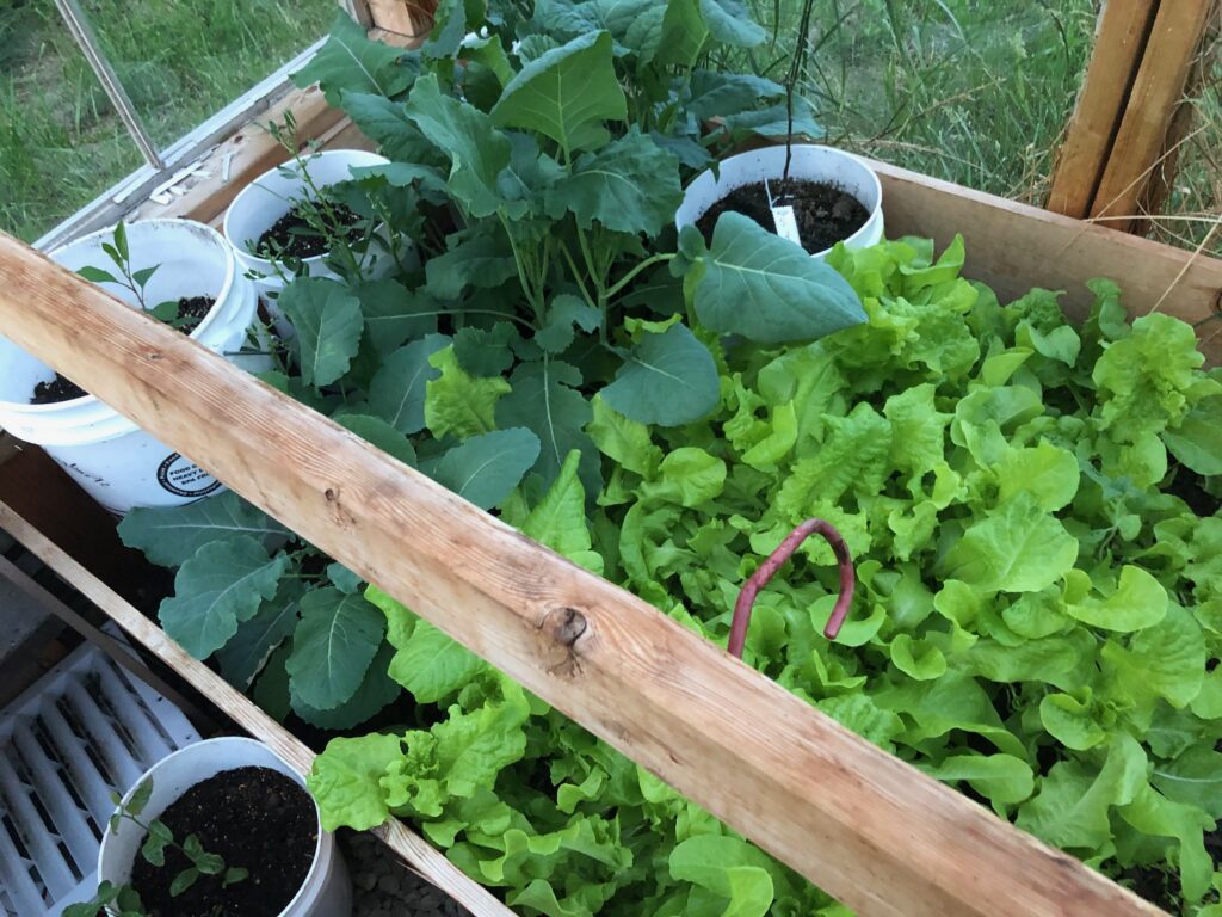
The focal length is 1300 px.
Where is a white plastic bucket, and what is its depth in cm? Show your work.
Location: (800, 167)
Edges: (695, 180), (880, 188)
Size in pixels = √((880 - 695)² + (188 - 180)²) = 185 px
Real size ≈ 25.8 cm
Distance from the camera = focal length · real size / size in pixels = 1300 · 25.8 / 185 = 181.3 cm
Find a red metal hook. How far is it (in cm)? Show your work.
Location: (776, 565)
Edges: (726, 647), (846, 545)
Size in pixels = √((846 - 726)² + (647 - 545)²) = 157 px
Real size ≈ 13.1 cm
Distance from the camera = focal length · real size / size in pixels = 1300 · 13.1 / 157 = 108.5 cm
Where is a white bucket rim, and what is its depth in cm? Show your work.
Location: (195, 332)
Edges: (34, 414), (211, 229)
Size in pixels = √((211 - 34)² + (414 - 229)²) = 256 px
Real size ≈ 31.4 cm
Distance from the camera = focal length · real size / size in pixels = 1300 · 31.4 / 256 = 159.5 cm
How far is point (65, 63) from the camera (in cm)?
176.0
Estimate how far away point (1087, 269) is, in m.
1.679
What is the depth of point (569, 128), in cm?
138.3
